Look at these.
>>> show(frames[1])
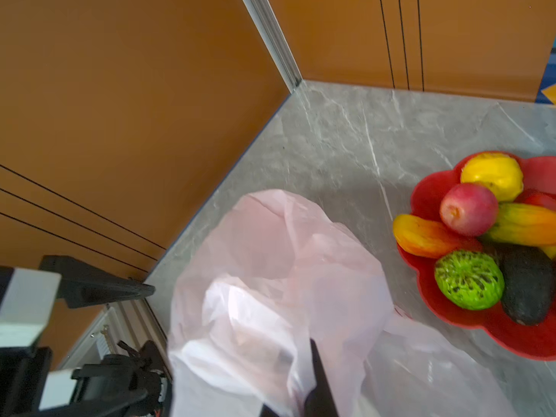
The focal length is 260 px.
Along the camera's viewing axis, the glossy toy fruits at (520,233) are 275 millimetres out.
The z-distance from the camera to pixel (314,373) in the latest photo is 75 millimetres.
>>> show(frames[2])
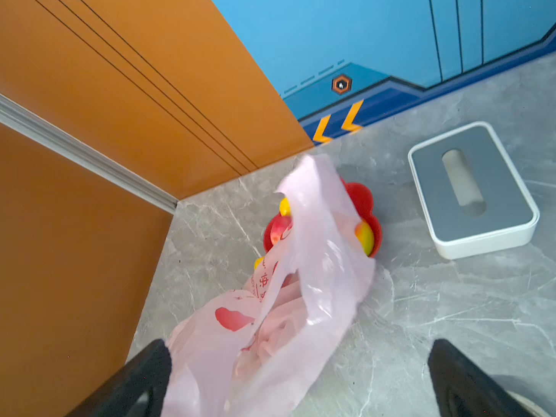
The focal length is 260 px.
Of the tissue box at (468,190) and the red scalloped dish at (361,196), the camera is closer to the tissue box.
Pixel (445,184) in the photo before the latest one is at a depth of 373 millimetres.
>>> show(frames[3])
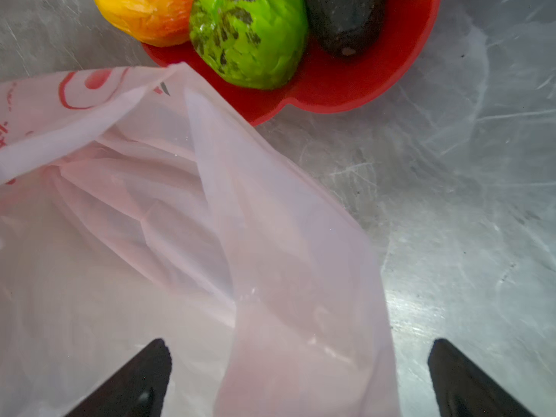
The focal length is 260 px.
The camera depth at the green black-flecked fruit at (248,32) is 135 millimetres.
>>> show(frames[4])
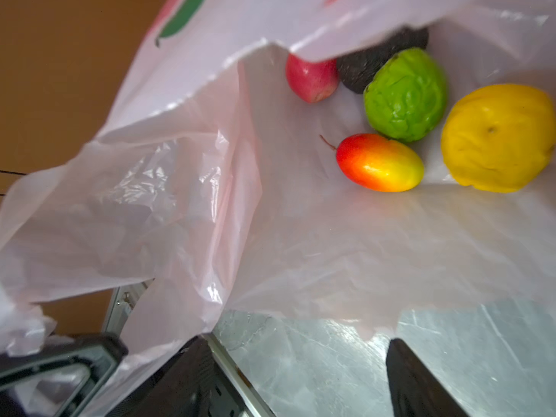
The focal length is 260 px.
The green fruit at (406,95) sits 199 millimetres from the camera.
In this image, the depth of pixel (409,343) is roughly 236 millimetres.
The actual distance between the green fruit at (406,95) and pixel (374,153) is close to 51 millimetres.
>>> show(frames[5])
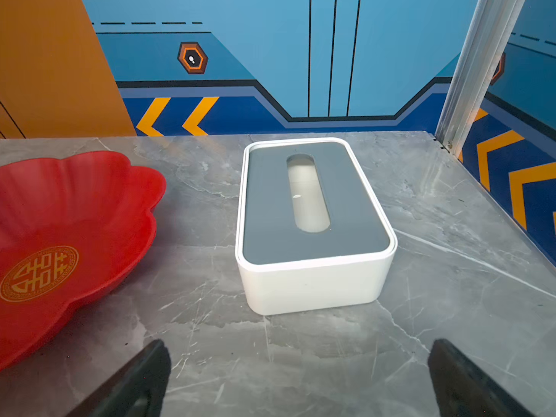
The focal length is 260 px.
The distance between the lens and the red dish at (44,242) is 297 millimetres.
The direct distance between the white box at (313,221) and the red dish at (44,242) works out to 288 millimetres.
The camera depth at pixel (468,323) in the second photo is 330 millimetres.
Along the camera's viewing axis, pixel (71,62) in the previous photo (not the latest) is 411 millimetres out.
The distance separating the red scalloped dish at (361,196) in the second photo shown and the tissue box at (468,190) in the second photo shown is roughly 170 millimetres.
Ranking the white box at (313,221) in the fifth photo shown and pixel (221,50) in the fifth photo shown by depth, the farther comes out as pixel (221,50) in the fifth photo shown.
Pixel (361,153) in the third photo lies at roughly 183 millimetres from the camera.
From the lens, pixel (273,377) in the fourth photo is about 334 millimetres away.
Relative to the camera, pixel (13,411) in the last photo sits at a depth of 188 millimetres.
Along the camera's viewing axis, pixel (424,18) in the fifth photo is 372 millimetres out.
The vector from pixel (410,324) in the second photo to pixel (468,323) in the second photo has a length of 75 millimetres.
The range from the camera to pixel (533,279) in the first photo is 261 millimetres.
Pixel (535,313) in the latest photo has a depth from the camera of 200 millimetres.
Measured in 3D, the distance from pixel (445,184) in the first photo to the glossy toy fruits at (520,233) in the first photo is 119 millimetres.
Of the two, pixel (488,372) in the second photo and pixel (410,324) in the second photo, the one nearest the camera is pixel (488,372) in the second photo.
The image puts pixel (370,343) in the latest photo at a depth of 196 millimetres.
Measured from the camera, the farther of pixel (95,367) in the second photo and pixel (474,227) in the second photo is pixel (95,367) in the second photo.
